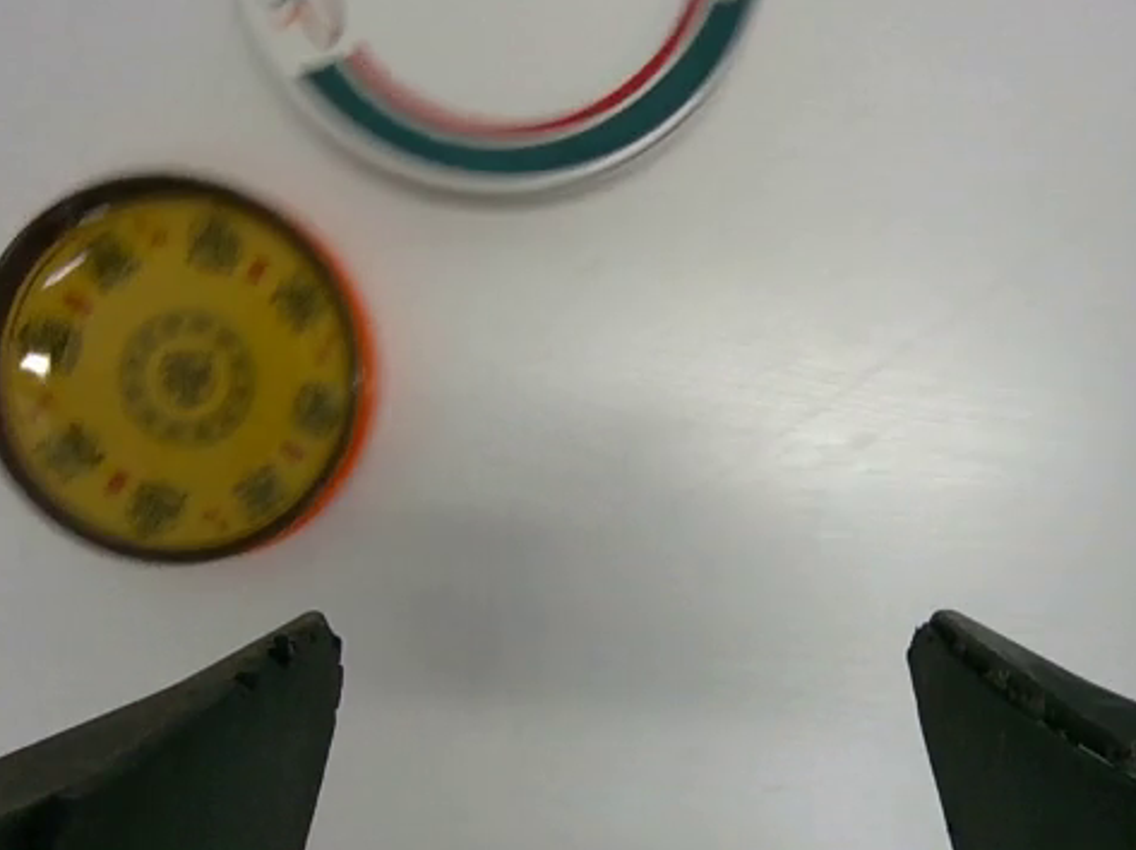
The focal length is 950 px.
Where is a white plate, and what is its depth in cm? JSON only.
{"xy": [503, 22], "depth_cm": 38.5}
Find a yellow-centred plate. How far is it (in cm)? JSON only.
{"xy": [169, 366], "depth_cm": 38.3}
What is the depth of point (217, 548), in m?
0.386
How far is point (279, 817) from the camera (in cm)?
12.3
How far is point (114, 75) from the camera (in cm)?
38.8
